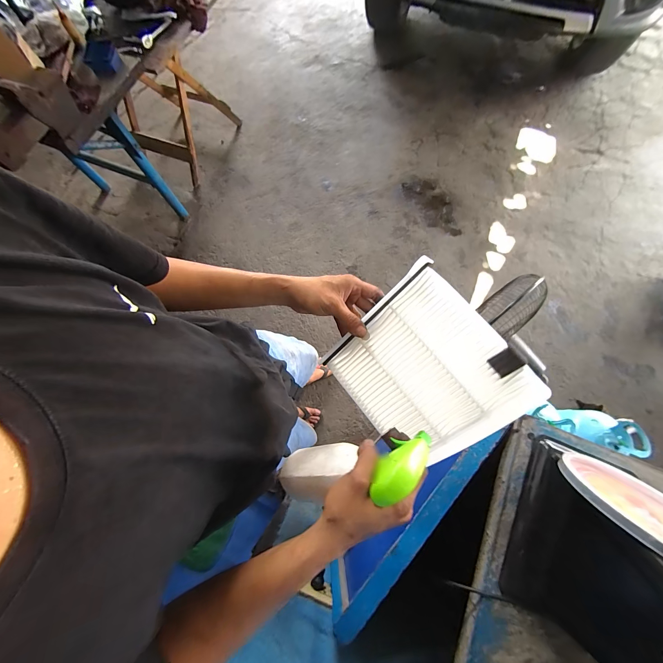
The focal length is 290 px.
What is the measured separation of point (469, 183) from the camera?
5.839ft

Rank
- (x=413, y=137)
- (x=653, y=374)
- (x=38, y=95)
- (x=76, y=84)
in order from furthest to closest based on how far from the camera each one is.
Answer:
1. (x=413, y=137)
2. (x=653, y=374)
3. (x=76, y=84)
4. (x=38, y=95)

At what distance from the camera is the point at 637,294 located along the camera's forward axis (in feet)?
4.91

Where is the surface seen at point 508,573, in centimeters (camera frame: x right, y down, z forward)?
(31.4, 43.0, 50.6)

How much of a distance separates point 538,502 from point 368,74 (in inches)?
105.56

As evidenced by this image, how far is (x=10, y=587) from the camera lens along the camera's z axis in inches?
5.33

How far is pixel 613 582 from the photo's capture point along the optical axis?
401mm

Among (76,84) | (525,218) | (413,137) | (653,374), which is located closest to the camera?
(76,84)

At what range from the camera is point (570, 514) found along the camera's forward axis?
48.7cm

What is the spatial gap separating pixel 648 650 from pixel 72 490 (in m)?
0.62

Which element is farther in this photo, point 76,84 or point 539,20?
point 539,20

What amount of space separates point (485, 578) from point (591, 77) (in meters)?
2.81

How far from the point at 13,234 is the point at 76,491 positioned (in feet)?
0.55

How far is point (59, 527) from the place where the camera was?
15.6 centimetres

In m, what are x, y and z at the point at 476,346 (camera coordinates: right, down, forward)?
(0.183, 0.019, 0.359)

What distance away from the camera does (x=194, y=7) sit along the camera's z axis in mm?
1247

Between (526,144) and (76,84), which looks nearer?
(76,84)

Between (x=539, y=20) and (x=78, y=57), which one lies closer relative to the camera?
(x=78, y=57)

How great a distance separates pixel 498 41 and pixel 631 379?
218.5cm

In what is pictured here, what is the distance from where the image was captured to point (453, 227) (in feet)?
5.60

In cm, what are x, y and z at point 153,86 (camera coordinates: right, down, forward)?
(-118.9, -163.8, 191.0)

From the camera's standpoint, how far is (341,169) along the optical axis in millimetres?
1900

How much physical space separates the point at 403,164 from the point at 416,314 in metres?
1.83
